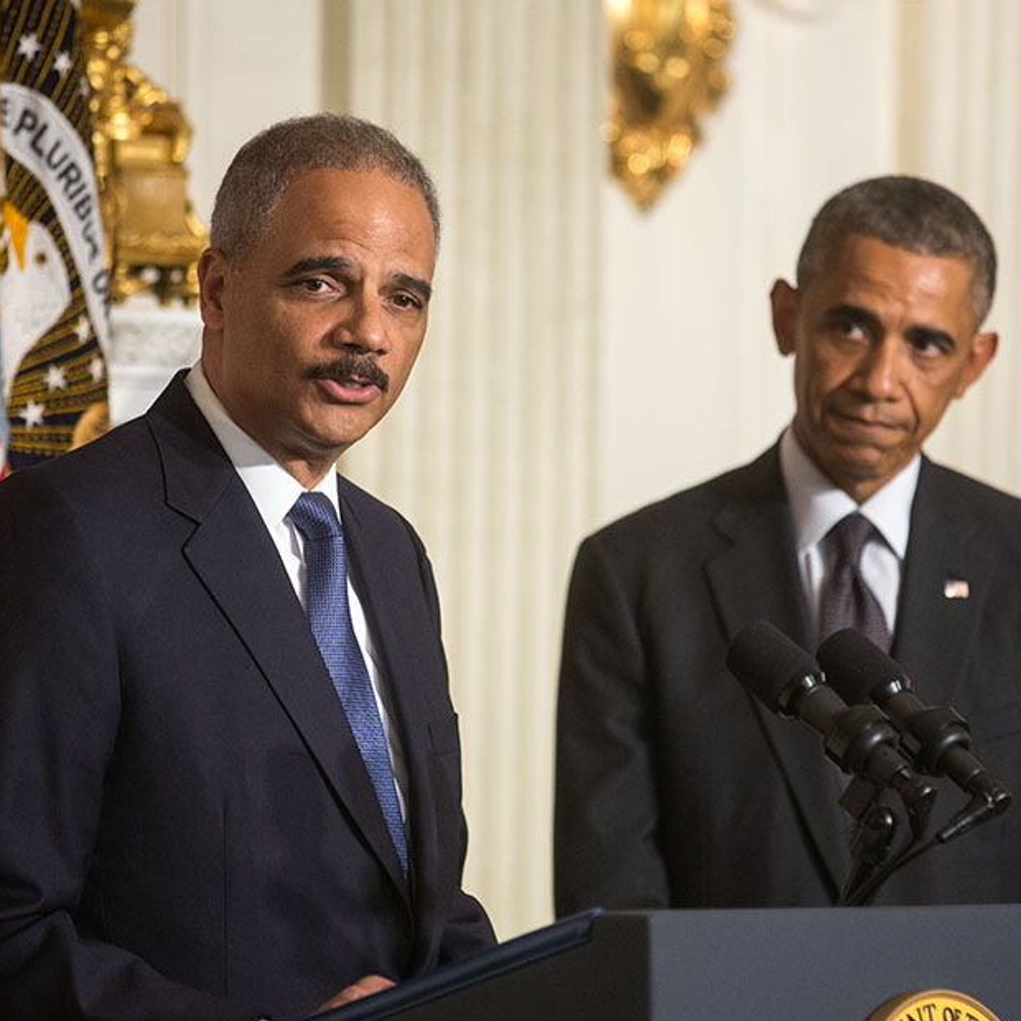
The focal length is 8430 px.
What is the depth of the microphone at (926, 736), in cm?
572.8
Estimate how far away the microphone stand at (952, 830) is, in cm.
575.7
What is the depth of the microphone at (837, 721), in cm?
573.8
